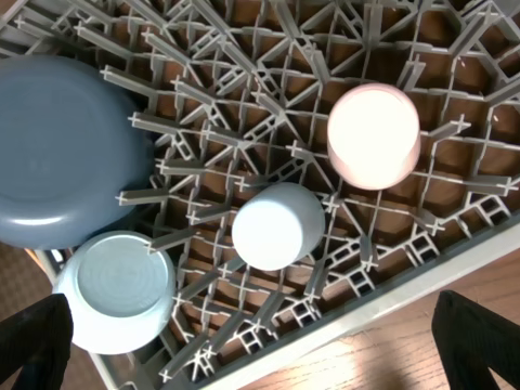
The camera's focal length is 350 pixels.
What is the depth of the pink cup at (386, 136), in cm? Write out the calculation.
Actual size: about 5.8 cm
Edge pixels: (327, 136), (419, 136)
Size in pixels = 419 - 327 = 92 px
Depth = focal length * actual size / size in pixels = 350 * 5.8 / 92 = 22.1 cm
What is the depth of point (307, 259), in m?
0.36
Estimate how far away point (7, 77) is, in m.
0.32
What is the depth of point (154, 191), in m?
0.37
